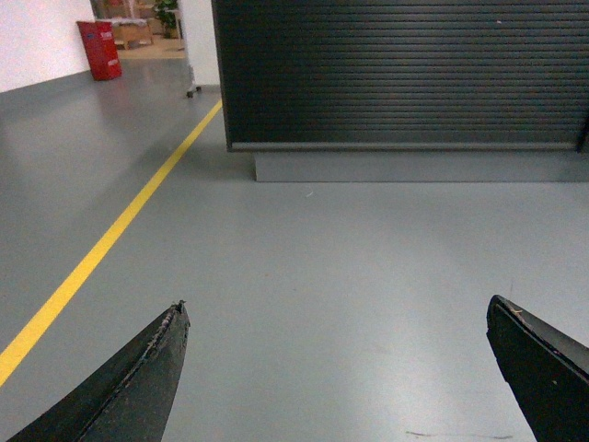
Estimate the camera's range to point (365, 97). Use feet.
4.2 feet

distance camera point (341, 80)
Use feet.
4.1 feet

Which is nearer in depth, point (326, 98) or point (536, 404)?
point (536, 404)

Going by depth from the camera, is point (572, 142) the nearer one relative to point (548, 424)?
no

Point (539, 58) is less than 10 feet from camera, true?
yes

